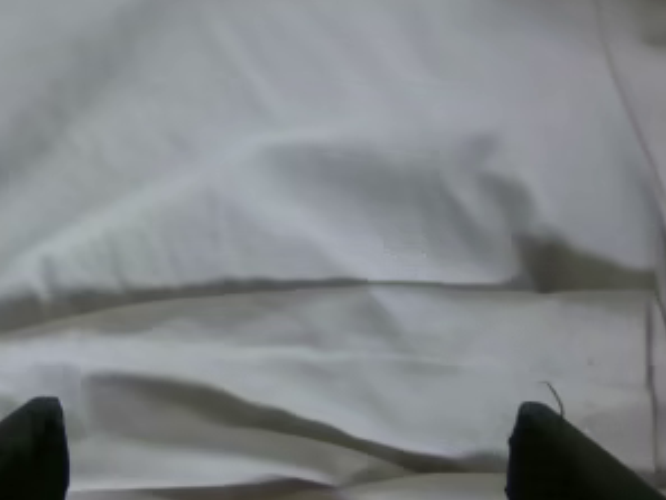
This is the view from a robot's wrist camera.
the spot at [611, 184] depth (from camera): 20 cm
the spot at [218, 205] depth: 24 cm
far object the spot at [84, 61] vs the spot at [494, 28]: the spot at [84, 61]
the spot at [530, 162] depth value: 21 cm
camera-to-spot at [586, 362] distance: 22 cm
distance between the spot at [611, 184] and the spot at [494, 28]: 5 cm
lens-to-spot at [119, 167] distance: 24 cm
